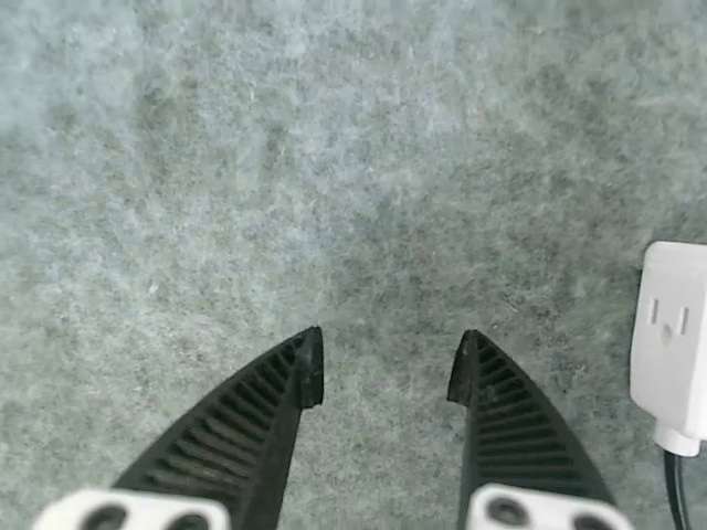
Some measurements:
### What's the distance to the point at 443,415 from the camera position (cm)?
15.1

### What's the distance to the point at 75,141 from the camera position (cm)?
13.9

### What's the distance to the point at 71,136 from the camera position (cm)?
13.9

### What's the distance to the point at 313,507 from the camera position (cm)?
15.1

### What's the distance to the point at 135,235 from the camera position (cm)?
14.2

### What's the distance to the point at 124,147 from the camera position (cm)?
13.9

